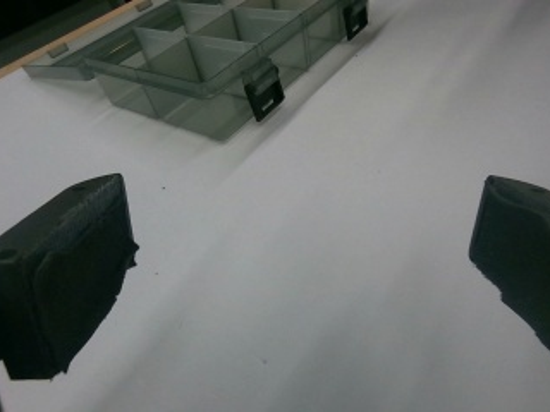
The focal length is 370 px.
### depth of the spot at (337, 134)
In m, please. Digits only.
0.219

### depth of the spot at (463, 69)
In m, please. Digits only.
0.244

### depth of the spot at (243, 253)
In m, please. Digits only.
0.171

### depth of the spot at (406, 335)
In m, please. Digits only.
0.132

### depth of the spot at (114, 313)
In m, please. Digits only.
0.160

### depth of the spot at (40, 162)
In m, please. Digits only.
0.256

